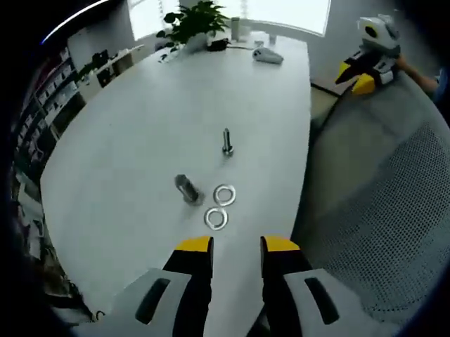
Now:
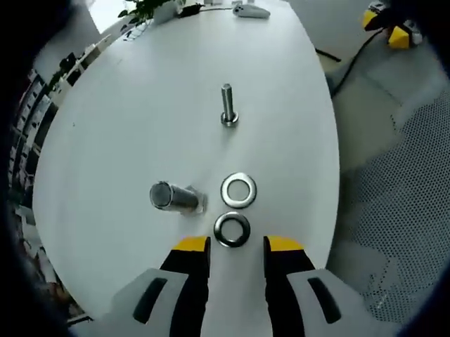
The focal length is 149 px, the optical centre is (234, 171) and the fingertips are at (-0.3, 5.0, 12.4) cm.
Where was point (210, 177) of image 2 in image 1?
[208, 183]
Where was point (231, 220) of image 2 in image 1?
[216, 212]
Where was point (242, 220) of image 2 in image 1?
[224, 213]
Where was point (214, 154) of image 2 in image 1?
[212, 170]
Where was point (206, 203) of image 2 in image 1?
[202, 199]
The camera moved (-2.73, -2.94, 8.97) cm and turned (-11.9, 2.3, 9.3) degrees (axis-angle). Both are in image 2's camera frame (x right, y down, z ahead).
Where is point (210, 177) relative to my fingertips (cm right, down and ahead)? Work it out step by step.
Same point in image 1: (208, 183)
Lens distortion: small
Corrected for the turn = (208, 183) rotated by (11.9, -2.3, -9.3) degrees = (202, 157)
Parallax in y = 157 − 177 = -20 px
Pixels from centre = 157 − 171 = -14 px
Depth = (focal length × move down − pixels from centre × move ahead) ÷ parallax = (149 × (-2.94) − (-14) × 8.97) ÷ (-20) = (-438.06 − (-125.58)) ÷ (-20) = -312.48 ÷ (-20) = 15.6 cm
Right of the camera = (x − centre x) × depth ÷ focal length = (210 − 234) × 15.6 ÷ 149 = -2.5 cm
Down from the camera = (y − centre y) × depth ÷ focal length = (177 − 171) × 15.6 ÷ 149 = 0.6 cm
Offset = (right, down, depth) − fingertips = (-2.5, 0.6, 15.6) − (-0.3, 5.0, 12.4) = (-2.2, -4.4, 3.2) cm
Between the fingers? no
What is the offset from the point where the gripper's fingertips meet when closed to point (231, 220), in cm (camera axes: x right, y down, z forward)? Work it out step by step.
Same point in image 1: (216, 212)
Lens distortion: small
Corrected for the turn = (216, 212) rotated by (11.9, -2.3, -9.3) degrees = (215, 183)
Parallax in y = 183 − 220 = -37 px
Pixels from centre = 183 − 171 = 12 px
Depth = (focal length × move down − pixels from centre × move ahead) ÷ parallax = (149 × (-2.94) − 12 × 8.97) ÷ (-37) = (-438.06 − 107.64) ÷ (-37) = -545.7 ÷ (-37) = 14.7 cm
Right of the camera ≈ -0.4 cm
Down from the camera ≈ 5.1 cm
Offset = (right, down, depth) − fingertips = (-0.4, 5.1, 14.7) − (-0.3, 5.0, 12.4) = (-0.1, 0.1, 2.3) cm
Between the fingers? no
